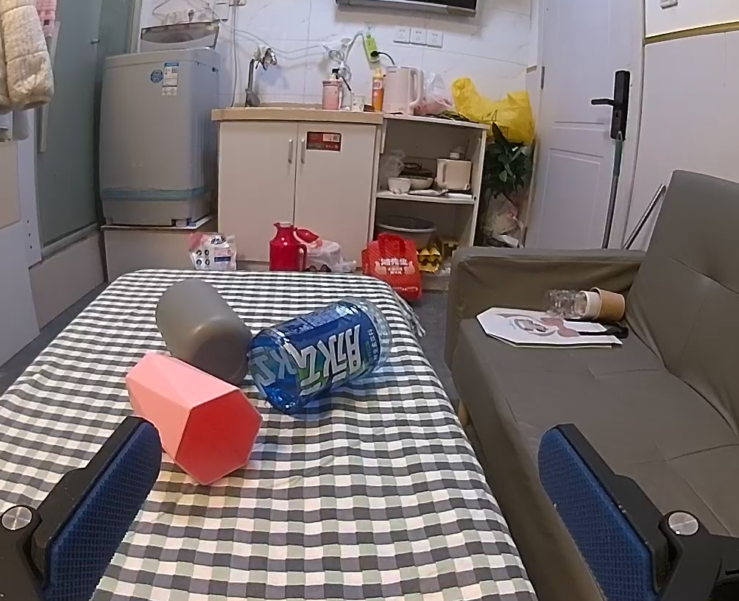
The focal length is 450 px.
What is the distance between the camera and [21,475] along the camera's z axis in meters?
0.230

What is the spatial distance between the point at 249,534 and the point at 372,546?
0.071 metres

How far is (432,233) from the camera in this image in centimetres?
214.7

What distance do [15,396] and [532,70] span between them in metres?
2.507

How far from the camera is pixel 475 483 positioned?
0.286 m

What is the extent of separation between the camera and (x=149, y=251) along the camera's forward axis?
1923 millimetres

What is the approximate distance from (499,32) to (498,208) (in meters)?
0.977

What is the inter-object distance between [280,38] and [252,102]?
38.6cm

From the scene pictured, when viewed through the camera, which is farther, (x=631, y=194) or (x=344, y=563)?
(x=631, y=194)

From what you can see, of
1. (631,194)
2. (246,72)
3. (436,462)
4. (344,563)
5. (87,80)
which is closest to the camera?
(344,563)

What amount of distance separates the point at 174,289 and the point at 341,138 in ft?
5.377

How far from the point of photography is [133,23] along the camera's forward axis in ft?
6.143

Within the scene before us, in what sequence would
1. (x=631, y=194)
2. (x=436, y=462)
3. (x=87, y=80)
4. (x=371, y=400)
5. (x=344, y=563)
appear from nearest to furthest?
(x=344, y=563)
(x=436, y=462)
(x=371, y=400)
(x=631, y=194)
(x=87, y=80)

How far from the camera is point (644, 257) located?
1.101 m

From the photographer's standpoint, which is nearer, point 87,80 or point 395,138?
point 87,80

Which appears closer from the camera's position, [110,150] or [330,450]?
[330,450]

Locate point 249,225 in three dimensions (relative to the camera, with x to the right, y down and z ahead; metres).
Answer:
(-0.546, -0.339, 1.999)

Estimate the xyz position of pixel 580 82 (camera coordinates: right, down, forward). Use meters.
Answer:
(0.899, -0.908, 1.609)

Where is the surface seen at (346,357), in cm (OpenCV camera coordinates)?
(-1.8, 4.5, 35.9)

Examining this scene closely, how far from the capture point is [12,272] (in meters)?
1.211

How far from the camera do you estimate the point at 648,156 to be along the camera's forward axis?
120.4 centimetres

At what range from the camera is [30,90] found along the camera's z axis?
844mm

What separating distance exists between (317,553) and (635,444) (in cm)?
63.0
